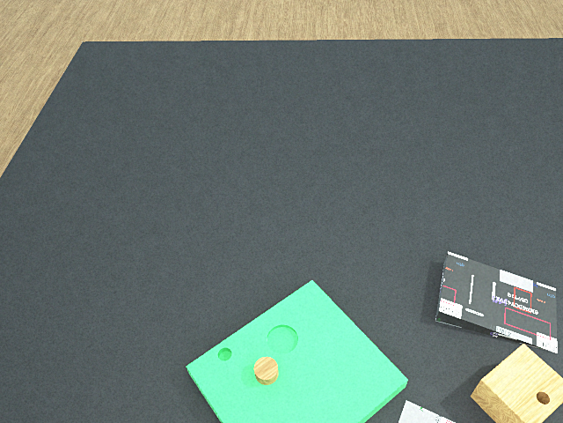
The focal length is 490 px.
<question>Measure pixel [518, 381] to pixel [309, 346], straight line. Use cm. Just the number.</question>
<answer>19.5</answer>
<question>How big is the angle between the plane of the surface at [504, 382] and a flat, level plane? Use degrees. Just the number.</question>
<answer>0</answer>
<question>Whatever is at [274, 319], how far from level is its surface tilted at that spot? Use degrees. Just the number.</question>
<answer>0</answer>
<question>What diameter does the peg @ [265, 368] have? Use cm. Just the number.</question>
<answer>2.3</answer>
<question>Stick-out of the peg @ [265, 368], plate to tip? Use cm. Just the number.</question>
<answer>1.3</answer>
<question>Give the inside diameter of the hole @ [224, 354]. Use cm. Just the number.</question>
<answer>1.4</answer>
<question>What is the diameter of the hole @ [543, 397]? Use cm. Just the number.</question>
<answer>1.1</answer>
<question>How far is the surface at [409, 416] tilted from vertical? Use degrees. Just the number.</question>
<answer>90</answer>
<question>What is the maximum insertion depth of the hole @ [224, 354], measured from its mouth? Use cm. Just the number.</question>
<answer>0.8</answer>
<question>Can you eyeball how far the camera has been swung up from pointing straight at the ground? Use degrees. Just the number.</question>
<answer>41</answer>
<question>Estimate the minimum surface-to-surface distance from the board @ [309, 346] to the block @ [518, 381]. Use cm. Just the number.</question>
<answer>6.2</answer>
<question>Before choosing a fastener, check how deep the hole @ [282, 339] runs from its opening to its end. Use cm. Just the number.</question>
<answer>0.5</answer>
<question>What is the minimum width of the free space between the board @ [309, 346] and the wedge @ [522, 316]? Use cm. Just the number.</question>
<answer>7.8</answer>
